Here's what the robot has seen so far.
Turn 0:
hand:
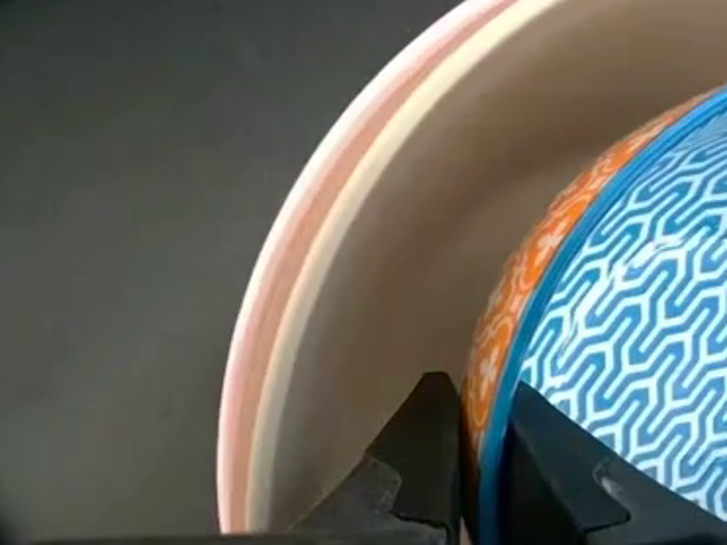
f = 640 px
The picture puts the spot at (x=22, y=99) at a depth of 20.5 centimeters.
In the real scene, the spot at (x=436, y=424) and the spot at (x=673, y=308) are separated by 6.2 centimeters, point to point.
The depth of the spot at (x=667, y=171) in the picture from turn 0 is 11.1 centimeters.
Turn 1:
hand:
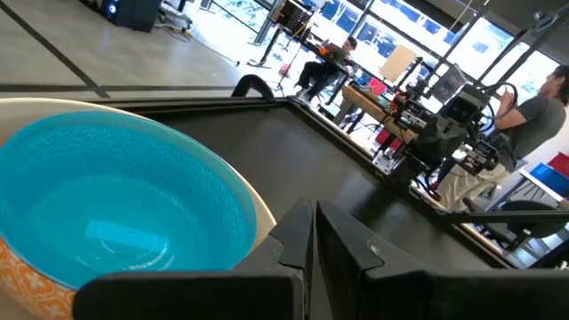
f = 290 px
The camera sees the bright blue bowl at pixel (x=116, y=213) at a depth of 18.6 centimeters.
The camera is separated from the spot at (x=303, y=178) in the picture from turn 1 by 53.1 centimeters.
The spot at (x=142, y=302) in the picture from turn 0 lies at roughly 20.5 centimeters from the camera.
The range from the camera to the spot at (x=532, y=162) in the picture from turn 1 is 339.5 centimeters.
